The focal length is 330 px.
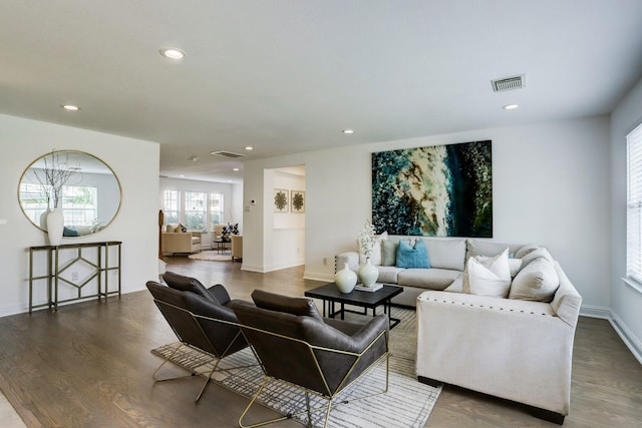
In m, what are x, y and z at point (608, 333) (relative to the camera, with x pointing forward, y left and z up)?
(3.59, -3.13, -1.30)

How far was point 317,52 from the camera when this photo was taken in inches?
101

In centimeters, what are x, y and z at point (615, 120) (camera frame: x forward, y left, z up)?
(389, -347, 110)

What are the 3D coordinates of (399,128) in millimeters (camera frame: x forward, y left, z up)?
(4855, -1159, 1255)

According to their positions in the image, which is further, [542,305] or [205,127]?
[205,127]

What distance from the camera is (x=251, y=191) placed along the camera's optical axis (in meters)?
7.55

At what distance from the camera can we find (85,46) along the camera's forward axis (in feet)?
8.08

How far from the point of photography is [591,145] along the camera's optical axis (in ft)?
13.9

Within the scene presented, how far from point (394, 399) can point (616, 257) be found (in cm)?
345

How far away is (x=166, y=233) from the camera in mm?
10312

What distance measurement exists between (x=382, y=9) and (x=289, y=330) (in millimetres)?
1961

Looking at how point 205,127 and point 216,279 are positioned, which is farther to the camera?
point 216,279

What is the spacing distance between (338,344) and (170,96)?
3.09 m

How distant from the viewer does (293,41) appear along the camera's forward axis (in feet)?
7.89

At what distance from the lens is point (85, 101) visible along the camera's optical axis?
3.65m

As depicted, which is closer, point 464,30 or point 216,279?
point 464,30

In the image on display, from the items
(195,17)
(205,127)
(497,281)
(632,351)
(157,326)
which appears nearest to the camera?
(195,17)

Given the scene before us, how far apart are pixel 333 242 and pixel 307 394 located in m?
4.29

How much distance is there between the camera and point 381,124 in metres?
4.64

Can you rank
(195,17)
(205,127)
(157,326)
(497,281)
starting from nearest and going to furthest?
(195,17) < (497,281) < (157,326) < (205,127)

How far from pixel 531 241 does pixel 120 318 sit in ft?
18.0

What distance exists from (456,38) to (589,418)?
266cm

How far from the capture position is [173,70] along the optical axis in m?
2.88
